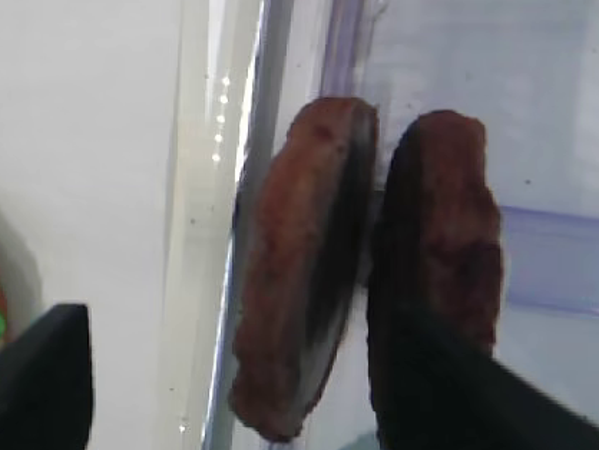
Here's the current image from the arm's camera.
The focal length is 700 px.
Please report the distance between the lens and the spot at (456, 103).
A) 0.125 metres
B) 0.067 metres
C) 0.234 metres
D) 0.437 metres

C)

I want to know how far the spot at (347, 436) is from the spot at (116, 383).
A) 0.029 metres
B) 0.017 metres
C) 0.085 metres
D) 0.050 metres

C)

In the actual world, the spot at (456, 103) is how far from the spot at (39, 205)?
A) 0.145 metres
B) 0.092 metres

A)

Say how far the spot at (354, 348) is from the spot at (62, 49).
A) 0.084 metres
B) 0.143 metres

B)

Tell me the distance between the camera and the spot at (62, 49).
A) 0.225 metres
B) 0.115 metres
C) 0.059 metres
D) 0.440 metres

A)

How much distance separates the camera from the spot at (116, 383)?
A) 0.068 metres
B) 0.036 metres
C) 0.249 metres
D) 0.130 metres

C)

